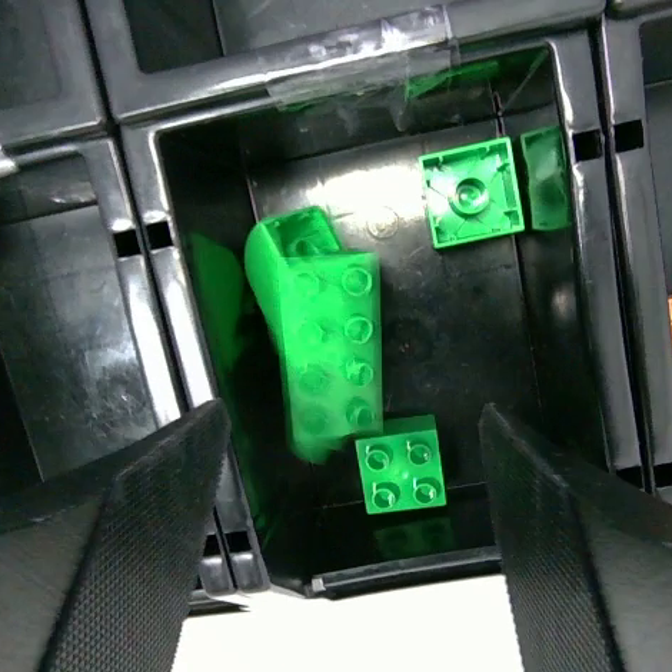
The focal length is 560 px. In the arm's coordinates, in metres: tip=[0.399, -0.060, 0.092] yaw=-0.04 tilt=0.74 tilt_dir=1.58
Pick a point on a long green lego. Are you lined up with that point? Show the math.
Long green lego: pixel (320, 336)
Spot straight below the gripper: (364, 379)
Error right in the image ≈ -0.015 m
Error up in the image ≈ 0.015 m
Image right, in the arm's axes = (cos(yaw), sin(yaw)) = (cos(-0.04), sin(-0.04)) = (0.999, -0.040)
Image up, in the arm's axes = (-sin(yaw), cos(yaw)) = (0.040, 0.999)
Move = error right * image right + error up * image up = -0.015 * (0.999, -0.040) + 0.015 * (0.040, 0.999) = (-0.014, 0.016) m
Target = tip + move = (0.399, -0.060) + (-0.014, 0.016) = (0.385, -0.044) m
Distance to move = sqrt((-0.014)^2 + 0.016^2) = 0.021 m
Lined up (within 0.02 m)? 0.021 >= 0.02, so no
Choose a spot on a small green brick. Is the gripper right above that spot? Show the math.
Small green brick: pixel (401, 473)
Spot straight below the gripper: (364, 379)
Error right in the image ≈ 0.014 m
Error up in the image ≈ -0.039 m
Image right, in the arm's axes = (cos(yaw), sin(yaw)) = (cos(-0.04), sin(-0.04)) = (0.999, -0.040)
Image up, in the arm's axes = (-sin(yaw), cos(yaw)) = (0.040, 0.999)
Move = error right * image right + error up * image up = 0.014 * (0.999, -0.040) + (-0.039) * (0.040, 0.999) = (0.012, -0.040) m
Target = tip + move = (0.399, -0.060) + (0.012, -0.040) = (0.411, -0.100) m
Distance to move = sqrt(0.012^2 + (-0.040)^2) = 0.042 m
Lined up (within 0.02 m)? 0.042 >= 0.02, so no
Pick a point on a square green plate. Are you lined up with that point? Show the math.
Square green plate: pixel (469, 193)
Spot straight below the gripper: (364, 379)
Error right in the image ≈ 0.035 m
Error up in the image ≈ 0.064 m
Image right, in the arm's axes = (cos(yaw), sin(yaw)) = (cos(-0.04), sin(-0.04)) = (0.999, -0.040)
Image up, in the arm's axes = (-sin(yaw), cos(yaw)) = (0.040, 0.999)
Move = error right * image right + error up * image up = 0.035 * (0.999, -0.040) + 0.064 * (0.040, 0.999) = (0.038, 0.063) m
Target = tip + move = (0.399, -0.060) + (0.038, 0.063) = (0.437, 0.003) m
Distance to move = sqrt(0.038^2 + 0.063^2) = 0.074 m
Lined up (within 0.02 m)? 0.074 >= 0.02, so no
